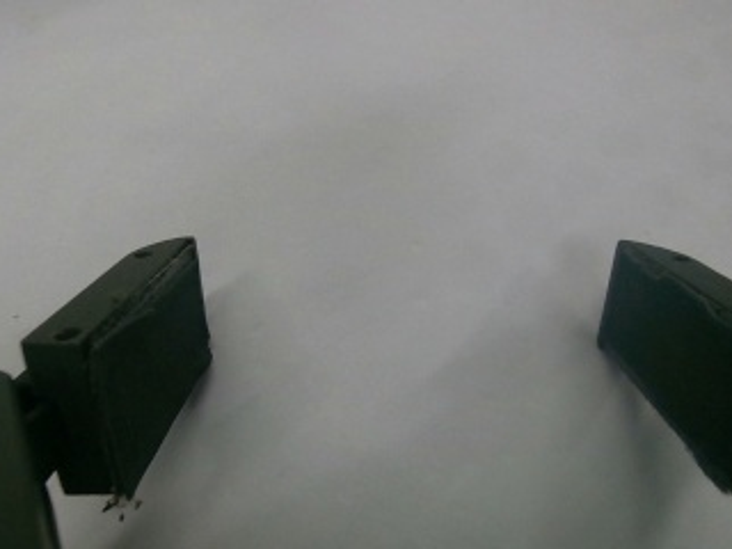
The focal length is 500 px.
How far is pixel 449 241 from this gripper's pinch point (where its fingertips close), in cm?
1.2

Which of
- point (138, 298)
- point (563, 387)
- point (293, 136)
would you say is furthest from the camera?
point (293, 136)

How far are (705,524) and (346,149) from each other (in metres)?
0.11

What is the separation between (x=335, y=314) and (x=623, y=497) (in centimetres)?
6.5

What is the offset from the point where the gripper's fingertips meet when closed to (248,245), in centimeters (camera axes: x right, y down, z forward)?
(-3.8, -0.8, 0.0)

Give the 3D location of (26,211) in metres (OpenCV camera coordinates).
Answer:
(-0.078, -0.014, 0.114)

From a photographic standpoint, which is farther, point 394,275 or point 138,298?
point 394,275

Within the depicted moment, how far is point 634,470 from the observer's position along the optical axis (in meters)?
0.09

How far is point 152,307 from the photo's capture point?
74mm

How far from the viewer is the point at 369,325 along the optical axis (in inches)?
4.11

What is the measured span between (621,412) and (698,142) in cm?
7.7

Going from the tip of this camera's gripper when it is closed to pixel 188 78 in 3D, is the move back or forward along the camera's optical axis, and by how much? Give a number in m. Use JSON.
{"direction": "forward", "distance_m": 0.021}

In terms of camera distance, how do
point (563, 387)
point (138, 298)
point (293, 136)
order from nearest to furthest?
point (138, 298)
point (563, 387)
point (293, 136)

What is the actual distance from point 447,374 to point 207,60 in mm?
104

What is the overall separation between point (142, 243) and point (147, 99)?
0.140 ft

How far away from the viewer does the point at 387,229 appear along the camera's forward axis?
0.11 meters

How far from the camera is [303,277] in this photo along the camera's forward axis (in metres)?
0.11

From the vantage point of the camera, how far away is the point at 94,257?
110 mm

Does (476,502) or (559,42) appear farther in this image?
(559,42)

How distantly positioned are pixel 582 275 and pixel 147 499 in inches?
3.90

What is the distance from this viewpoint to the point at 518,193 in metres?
0.12

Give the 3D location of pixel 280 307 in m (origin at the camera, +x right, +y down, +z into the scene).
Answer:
(-0.018, 0.007, 0.106)

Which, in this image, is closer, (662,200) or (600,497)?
(600,497)

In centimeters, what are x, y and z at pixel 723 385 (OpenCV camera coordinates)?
(4.6, 1.4, 6.2)

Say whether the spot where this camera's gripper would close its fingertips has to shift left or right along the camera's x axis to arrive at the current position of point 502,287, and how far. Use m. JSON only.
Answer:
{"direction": "right", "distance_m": 0.018}

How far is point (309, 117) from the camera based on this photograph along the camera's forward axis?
0.418ft

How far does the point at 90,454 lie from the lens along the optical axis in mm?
65
